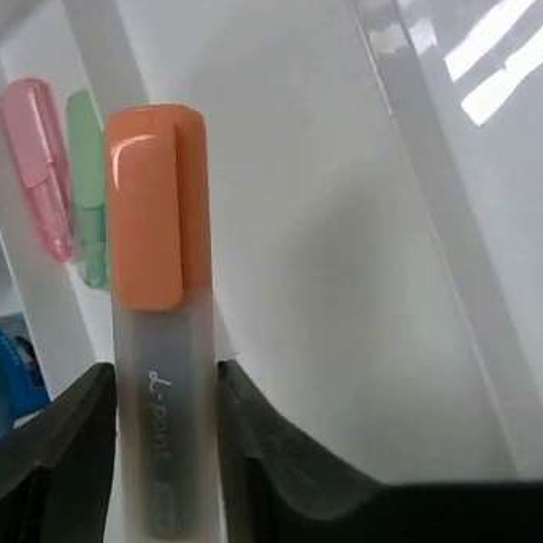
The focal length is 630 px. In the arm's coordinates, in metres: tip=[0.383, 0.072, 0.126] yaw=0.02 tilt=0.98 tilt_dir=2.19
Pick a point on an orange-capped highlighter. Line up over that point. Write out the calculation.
Orange-capped highlighter: pixel (157, 369)
Spot straight below the gripper: (339, 324)
Error right in the image ≈ 0.010 m (measured parallel to the ground, though from here the point appears left of the landing spot)
Error up in the image ≈ 0.006 m (measured parallel to the ground, though from here the point appears below the landing spot)
Image right, in the arm's axes = (cos(yaw), sin(yaw)) = (cos(0.02), sin(0.02)) = (1.000, 0.020)
Image up, in the arm's axes = (-sin(yaw), cos(yaw)) = (-0.020, 1.000)
Move = error right × image right + error up × image up = 0.010 × (1.000, 0.020) + 0.006 × (-0.020, 1.000) = (0.010, 0.006) m
Target = tip + move = (0.383, 0.072) + (0.010, 0.006) = (0.393, 0.078) m
Distance to move = √(0.010² + 0.006²) = 0.012 m
Lined up already (within 0.02 m)? 0.012 < 0.02, so yes
